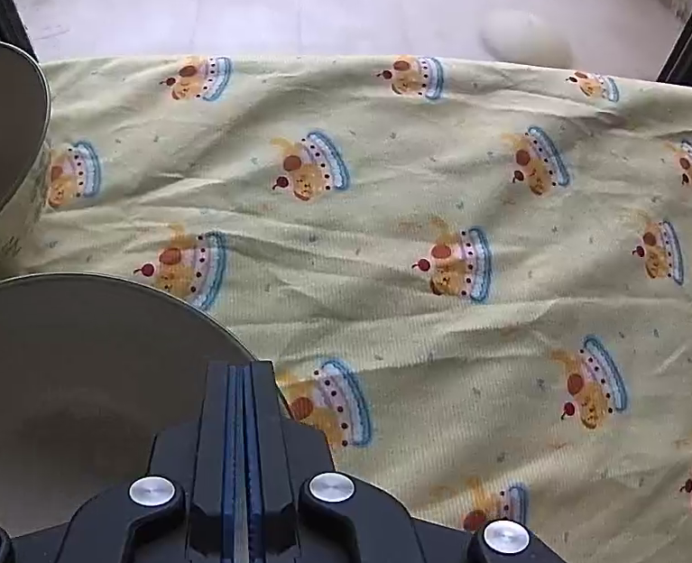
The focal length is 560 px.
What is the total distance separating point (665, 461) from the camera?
20.9 cm

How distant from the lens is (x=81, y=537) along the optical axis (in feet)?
0.214

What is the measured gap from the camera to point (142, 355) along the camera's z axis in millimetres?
148

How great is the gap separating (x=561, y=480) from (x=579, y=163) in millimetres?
161

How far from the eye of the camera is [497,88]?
29.2 centimetres

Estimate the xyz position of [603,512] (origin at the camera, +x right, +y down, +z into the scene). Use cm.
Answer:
(11.0, 9.4, 19.9)

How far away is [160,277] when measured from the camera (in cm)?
22.3

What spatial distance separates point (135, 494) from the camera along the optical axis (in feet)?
0.251

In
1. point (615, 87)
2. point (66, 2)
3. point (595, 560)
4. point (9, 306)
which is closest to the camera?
point (9, 306)

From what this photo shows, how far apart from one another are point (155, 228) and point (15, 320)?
0.099m

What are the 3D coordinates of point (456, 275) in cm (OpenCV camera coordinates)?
(4.8, -0.2, 23.9)

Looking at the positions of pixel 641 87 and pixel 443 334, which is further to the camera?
pixel 641 87

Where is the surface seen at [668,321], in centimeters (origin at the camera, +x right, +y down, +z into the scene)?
(15.9, 2.2, 23.9)

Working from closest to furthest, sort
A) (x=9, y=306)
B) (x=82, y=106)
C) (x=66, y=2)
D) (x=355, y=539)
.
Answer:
1. (x=355, y=539)
2. (x=9, y=306)
3. (x=82, y=106)
4. (x=66, y=2)

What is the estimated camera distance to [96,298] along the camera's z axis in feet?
0.472

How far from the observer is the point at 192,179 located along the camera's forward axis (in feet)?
0.810

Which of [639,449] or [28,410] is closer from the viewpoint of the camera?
[28,410]

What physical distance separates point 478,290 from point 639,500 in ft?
0.391

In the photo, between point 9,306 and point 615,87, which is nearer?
point 9,306

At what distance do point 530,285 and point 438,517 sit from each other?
0.351ft

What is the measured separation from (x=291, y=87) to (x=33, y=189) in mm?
148

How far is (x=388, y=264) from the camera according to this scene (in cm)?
23.8

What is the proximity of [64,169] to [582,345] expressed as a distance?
25.6 cm
